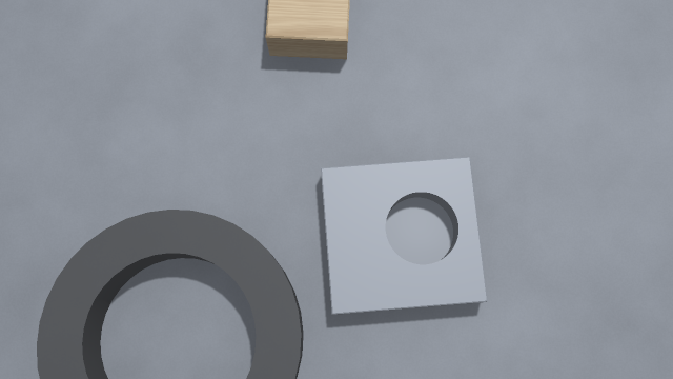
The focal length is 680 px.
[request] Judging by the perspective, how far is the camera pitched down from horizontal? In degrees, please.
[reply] 79
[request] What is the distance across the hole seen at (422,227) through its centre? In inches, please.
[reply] 1.3
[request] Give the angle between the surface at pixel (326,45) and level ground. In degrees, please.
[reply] 90
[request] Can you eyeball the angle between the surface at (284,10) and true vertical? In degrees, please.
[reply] 90
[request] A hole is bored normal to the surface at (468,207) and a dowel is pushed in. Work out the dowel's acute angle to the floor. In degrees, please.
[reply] 90
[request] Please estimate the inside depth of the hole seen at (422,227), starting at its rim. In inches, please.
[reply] 0.6
